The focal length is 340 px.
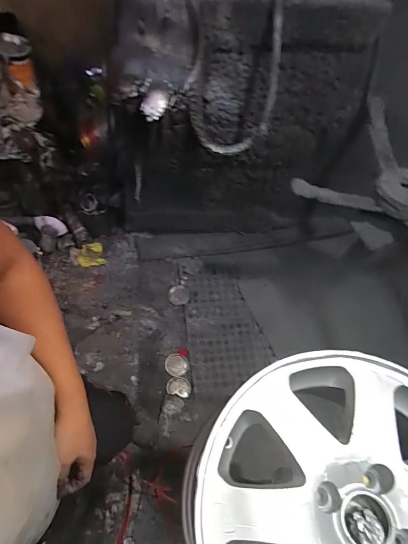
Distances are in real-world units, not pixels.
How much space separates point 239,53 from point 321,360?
87.8 cm

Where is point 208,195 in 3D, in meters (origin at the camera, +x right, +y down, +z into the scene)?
(0.003, -0.311, 1.474)

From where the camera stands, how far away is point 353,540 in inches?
15.26

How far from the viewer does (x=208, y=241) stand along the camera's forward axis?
178.7cm

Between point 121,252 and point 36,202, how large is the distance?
0.46 meters

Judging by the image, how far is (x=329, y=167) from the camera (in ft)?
4.65

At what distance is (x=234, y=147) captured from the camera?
110.5cm

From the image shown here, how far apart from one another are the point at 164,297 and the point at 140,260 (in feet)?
0.81

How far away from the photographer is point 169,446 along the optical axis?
1.29 m

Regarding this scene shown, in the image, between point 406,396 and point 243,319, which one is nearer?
point 406,396

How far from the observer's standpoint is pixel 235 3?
2.965ft

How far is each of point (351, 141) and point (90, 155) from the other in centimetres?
95.8

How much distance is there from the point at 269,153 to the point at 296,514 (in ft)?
3.87

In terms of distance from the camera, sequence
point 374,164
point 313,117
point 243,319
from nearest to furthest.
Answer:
point 313,117 → point 374,164 → point 243,319

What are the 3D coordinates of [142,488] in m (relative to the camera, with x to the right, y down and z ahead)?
(-0.239, 0.820, 1.192)

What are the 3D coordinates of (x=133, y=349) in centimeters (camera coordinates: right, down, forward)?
(-31.9, 35.0, 144.4)

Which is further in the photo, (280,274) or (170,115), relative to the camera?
(280,274)

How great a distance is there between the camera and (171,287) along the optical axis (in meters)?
1.61

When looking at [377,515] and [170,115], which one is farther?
[170,115]

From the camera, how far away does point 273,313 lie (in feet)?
5.63

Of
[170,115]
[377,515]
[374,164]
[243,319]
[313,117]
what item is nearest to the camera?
[377,515]

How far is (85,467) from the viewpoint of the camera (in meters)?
0.47

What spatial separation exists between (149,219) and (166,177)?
0.35 meters
